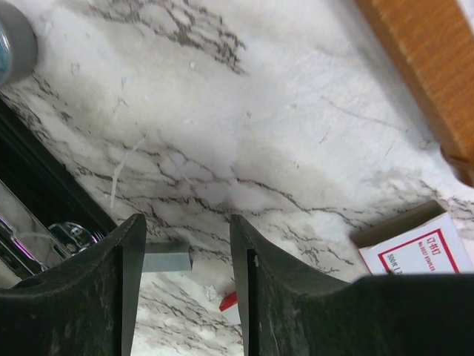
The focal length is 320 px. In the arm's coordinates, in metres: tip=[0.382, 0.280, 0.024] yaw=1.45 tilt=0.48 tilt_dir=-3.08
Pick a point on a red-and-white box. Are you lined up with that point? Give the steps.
Red-and-white box: pixel (424, 250)
Where the gripper would land: (190, 213)
Error right in the picture ~ 0.105 m
Error up in the picture ~ -0.008 m
Picture right, in the arm's axes = (cos(yaw), sin(yaw)) = (cos(1.45), sin(1.45)) = (0.121, 0.993)
Picture up, in the arm's axes = (-sin(yaw), cos(yaw)) = (-0.993, 0.121)
Move = error right * picture right + error up * picture up = 0.105 * (0.121, 0.993) + (-0.008) * (-0.993, 0.121) = (0.021, 0.103) m
New position = tip + move = (0.382, 0.280) + (0.021, 0.103) = (0.403, 0.383) m
Length of the move = sqrt(0.021**2 + 0.103**2) = 0.105 m
Lined up (within 0.02 m)? 0.105 >= 0.02, so no
